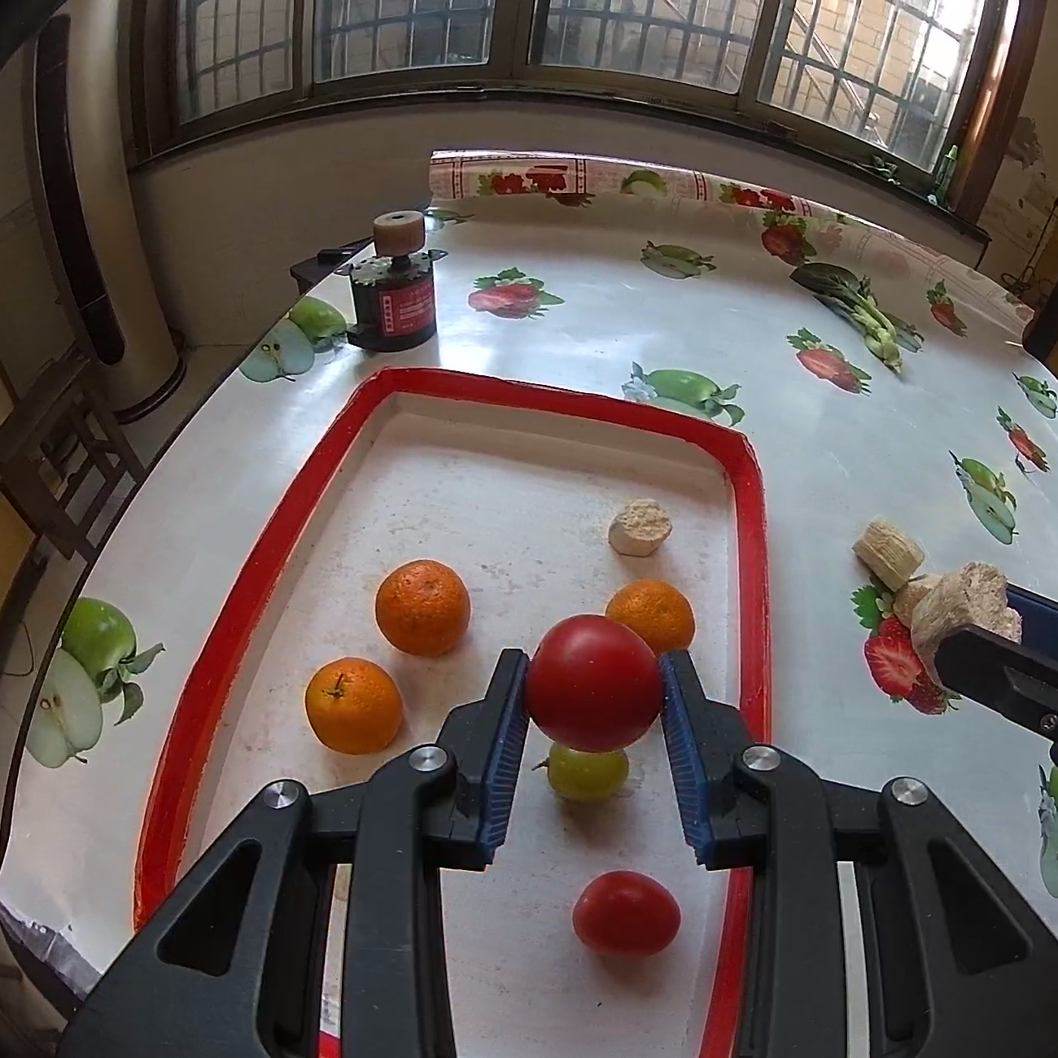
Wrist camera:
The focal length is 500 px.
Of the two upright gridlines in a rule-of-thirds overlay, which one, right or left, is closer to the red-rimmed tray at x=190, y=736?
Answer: left
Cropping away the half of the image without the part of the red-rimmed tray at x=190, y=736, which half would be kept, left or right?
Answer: left
